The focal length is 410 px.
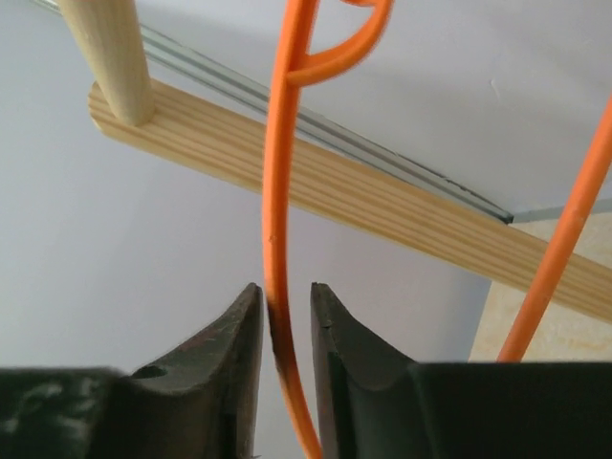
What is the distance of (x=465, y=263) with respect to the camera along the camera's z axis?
338 millimetres

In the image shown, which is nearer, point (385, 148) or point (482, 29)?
point (482, 29)

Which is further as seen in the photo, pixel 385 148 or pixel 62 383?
pixel 385 148

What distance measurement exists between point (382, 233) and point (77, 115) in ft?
1.66

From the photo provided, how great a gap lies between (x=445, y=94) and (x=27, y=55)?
58.4 cm

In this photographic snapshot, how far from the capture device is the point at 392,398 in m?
0.04

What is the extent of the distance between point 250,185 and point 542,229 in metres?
0.55

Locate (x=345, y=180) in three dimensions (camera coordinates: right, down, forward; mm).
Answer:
(30, -37, 312)

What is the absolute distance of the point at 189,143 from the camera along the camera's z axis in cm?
28.3

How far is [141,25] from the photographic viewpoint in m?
0.61

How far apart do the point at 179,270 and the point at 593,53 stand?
56.1 cm

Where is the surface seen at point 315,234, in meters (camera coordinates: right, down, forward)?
(0.015, 0.009, 0.682)

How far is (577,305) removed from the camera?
0.37 m

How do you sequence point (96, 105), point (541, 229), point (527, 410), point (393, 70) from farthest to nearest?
point (541, 229) > point (393, 70) > point (96, 105) > point (527, 410)

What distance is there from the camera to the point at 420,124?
60.4 centimetres

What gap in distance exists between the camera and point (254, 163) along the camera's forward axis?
294mm

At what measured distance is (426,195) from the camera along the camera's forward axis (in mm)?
330
